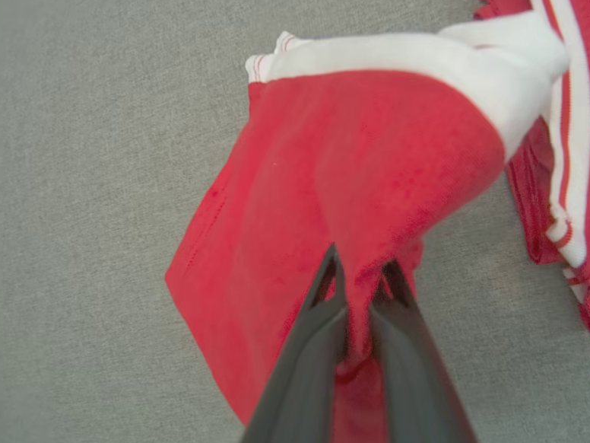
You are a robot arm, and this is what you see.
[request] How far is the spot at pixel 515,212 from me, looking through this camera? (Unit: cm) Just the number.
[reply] 16.7
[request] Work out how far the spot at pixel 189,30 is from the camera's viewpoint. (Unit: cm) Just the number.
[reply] 25.0
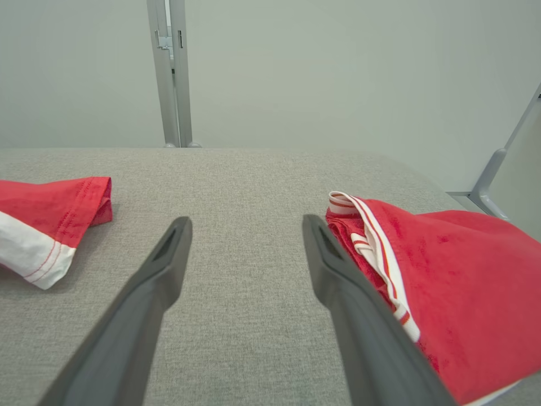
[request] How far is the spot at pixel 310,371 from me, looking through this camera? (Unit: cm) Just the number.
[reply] 17.3
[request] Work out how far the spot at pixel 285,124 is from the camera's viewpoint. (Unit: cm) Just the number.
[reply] 75.4
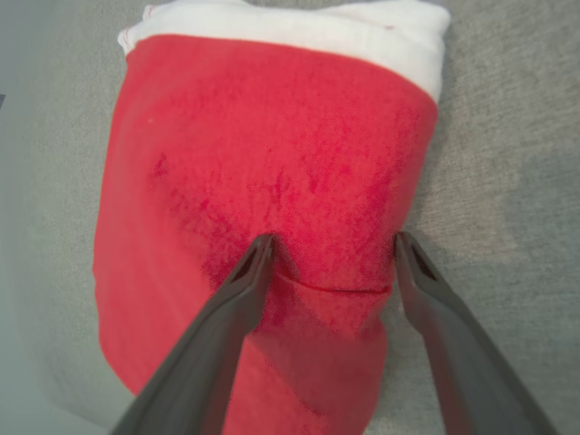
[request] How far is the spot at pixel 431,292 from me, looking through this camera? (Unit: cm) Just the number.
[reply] 7.5
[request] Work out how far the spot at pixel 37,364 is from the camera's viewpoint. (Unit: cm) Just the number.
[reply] 38.0
